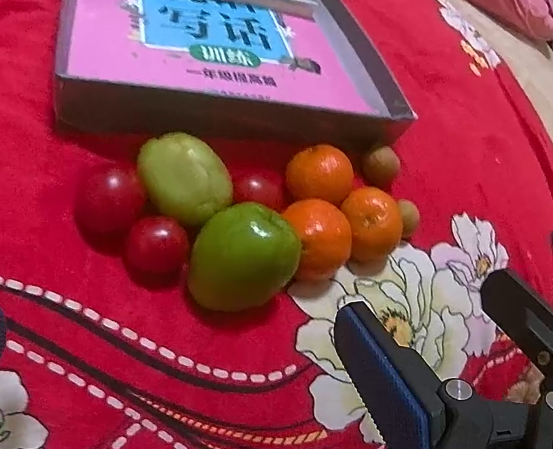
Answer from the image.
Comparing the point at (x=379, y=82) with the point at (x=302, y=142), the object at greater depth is the point at (x=379, y=82).
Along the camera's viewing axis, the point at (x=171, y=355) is 160 mm out.
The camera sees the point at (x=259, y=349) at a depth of 180 mm.
